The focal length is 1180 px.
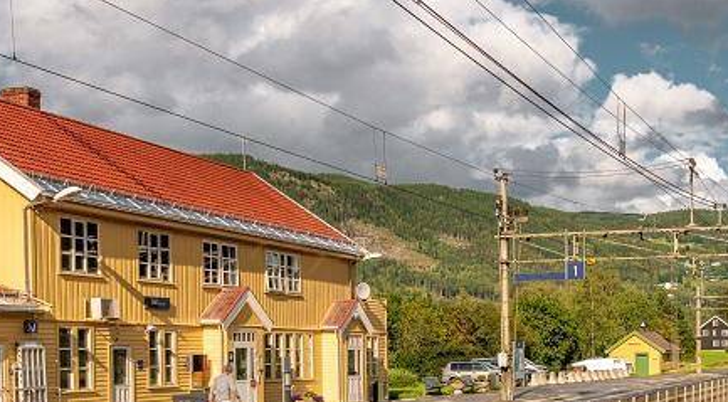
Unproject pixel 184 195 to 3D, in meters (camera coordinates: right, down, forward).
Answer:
(-5.59, -0.15, 36.92)

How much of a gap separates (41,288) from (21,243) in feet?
3.93

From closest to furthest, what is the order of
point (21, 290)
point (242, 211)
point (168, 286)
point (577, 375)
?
point (21, 290) → point (168, 286) → point (242, 211) → point (577, 375)

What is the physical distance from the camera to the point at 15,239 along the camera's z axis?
2881cm

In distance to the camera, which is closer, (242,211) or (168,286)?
(168,286)

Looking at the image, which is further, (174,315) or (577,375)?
(577,375)

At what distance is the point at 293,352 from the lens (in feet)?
132

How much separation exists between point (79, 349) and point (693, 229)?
72.6 feet

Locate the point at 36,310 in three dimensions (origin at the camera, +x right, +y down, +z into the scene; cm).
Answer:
(-778, 260, 2819)

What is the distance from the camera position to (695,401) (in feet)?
123

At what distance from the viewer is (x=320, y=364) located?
42313 millimetres

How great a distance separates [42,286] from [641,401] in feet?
67.0

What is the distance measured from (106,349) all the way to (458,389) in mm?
30785

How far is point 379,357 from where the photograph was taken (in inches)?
1817

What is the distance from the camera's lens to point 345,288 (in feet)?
149

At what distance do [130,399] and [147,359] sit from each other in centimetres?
137

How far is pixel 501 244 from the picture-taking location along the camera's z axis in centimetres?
4513

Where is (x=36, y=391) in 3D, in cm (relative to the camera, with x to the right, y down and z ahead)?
(-777, 451, 2805)

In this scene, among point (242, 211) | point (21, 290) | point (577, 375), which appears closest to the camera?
point (21, 290)

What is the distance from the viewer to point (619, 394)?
169 feet

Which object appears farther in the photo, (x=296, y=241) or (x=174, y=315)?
(x=296, y=241)

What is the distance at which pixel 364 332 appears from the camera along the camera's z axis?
148 ft

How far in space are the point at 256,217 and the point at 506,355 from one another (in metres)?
11.2
